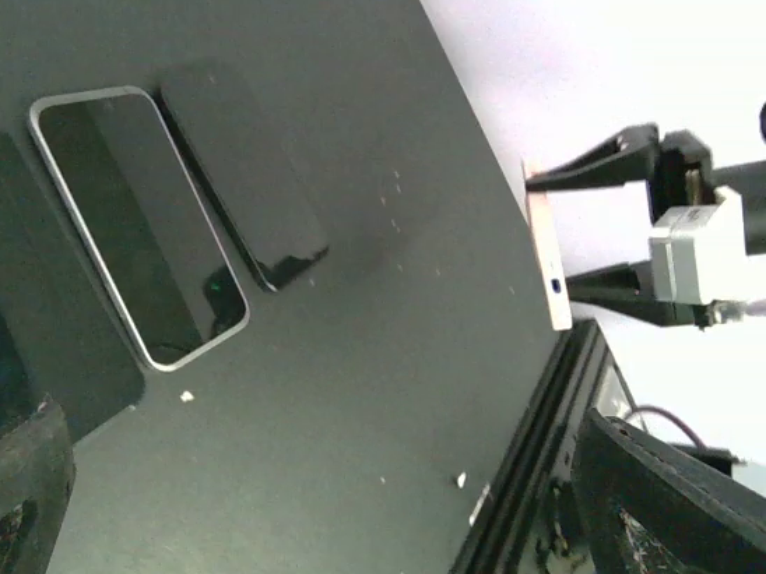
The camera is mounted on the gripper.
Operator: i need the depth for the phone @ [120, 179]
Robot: About 28.9 cm
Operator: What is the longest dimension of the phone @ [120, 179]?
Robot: About 15.2 cm
